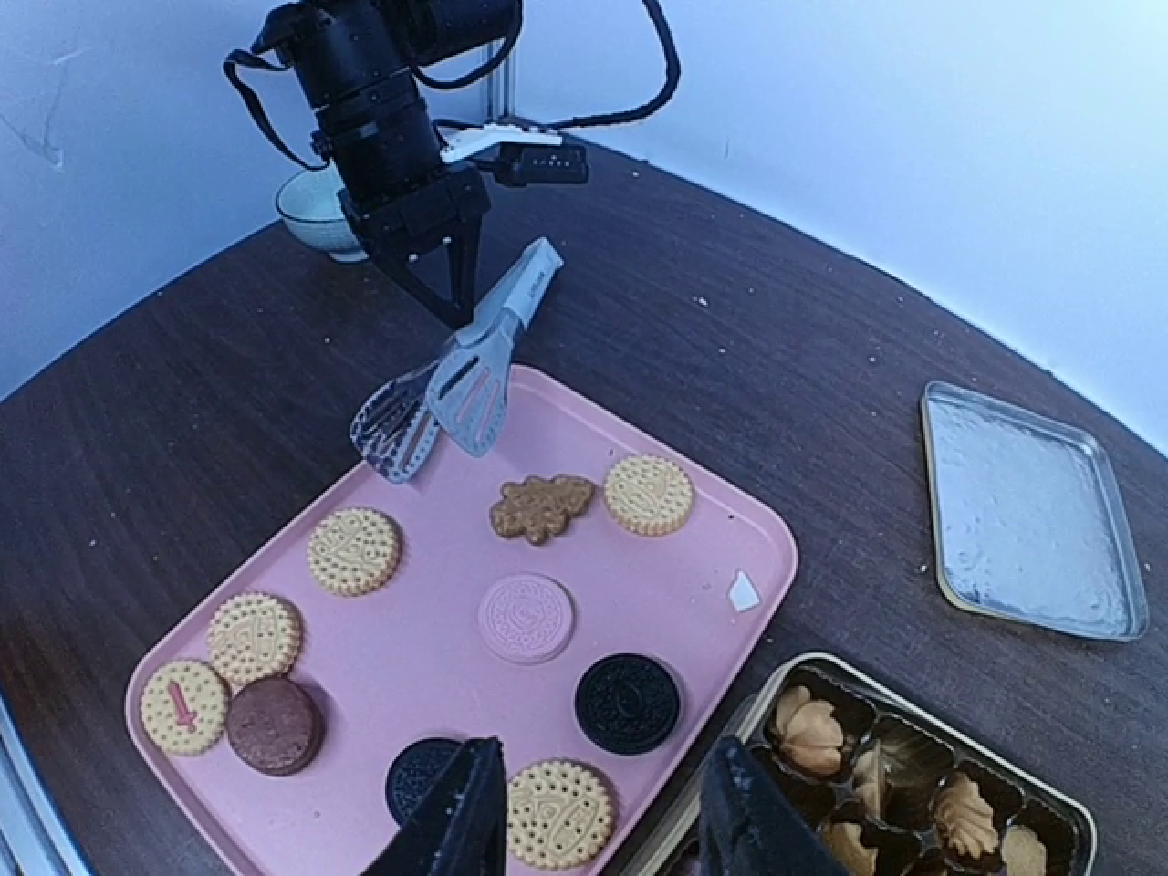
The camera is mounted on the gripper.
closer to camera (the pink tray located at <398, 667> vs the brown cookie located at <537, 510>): pink tray
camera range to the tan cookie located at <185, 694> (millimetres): 230
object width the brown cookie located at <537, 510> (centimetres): 5
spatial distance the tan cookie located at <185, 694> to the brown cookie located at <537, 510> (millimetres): 202
